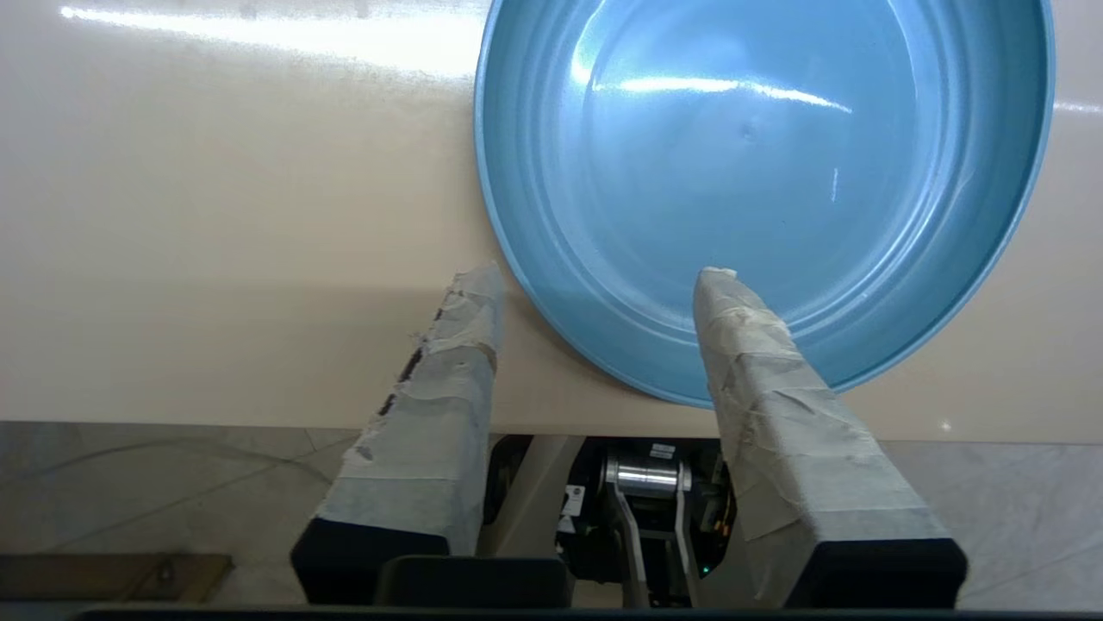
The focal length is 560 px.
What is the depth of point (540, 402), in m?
0.22
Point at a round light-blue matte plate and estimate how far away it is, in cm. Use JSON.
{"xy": [794, 141], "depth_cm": 20.5}
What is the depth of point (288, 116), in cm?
18.8
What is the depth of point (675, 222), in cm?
20.8
